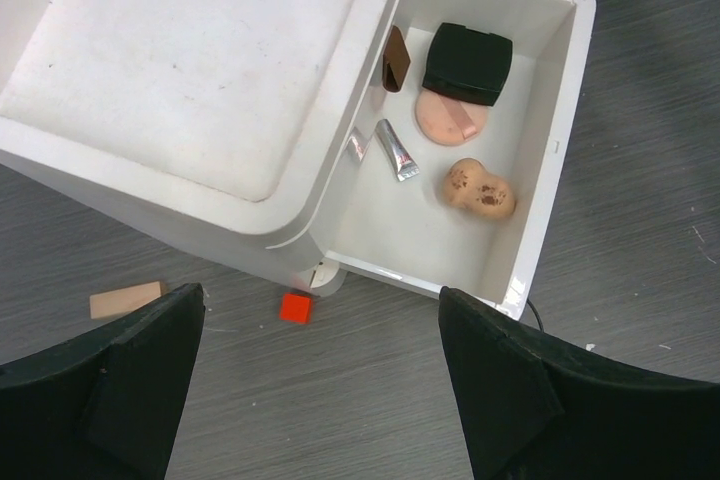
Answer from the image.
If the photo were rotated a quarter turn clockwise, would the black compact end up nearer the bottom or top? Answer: Bottom.
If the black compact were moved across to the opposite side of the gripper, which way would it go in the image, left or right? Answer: Left.
